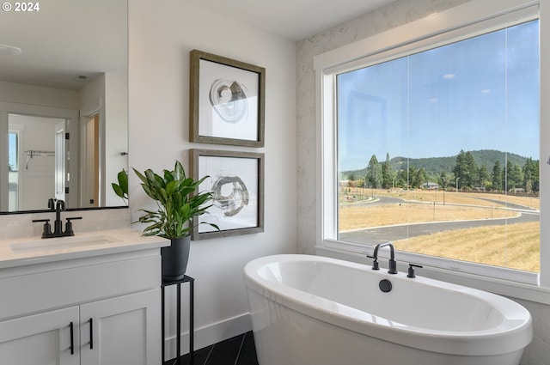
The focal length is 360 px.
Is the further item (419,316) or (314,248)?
(314,248)

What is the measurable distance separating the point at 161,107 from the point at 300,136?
1309 millimetres

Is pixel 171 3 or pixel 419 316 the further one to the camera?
pixel 171 3

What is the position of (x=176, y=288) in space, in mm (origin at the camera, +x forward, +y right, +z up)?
(2533, -690, -748)

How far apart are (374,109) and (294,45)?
3.36 feet

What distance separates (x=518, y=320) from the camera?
1568 millimetres

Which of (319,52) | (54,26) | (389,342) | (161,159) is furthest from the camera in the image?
(319,52)

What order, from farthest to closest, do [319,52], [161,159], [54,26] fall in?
[319,52] > [161,159] > [54,26]

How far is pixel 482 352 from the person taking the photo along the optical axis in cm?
142

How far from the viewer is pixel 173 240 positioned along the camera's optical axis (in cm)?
214

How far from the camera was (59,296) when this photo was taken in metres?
1.59

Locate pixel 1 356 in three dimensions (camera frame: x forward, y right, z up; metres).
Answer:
(1.47, -1.12, -0.71)

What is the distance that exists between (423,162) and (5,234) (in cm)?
262

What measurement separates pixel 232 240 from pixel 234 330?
2.35 ft

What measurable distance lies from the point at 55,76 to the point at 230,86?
119 cm

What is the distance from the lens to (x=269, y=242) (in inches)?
124

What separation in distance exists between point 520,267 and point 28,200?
2.85m

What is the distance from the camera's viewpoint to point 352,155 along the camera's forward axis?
308 centimetres

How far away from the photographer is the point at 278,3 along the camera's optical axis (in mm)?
2590

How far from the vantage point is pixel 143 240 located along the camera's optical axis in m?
1.91

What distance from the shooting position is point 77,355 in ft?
5.41

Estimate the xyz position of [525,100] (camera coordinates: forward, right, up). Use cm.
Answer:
(208, 144, 47)

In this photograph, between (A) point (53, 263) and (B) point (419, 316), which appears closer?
(A) point (53, 263)
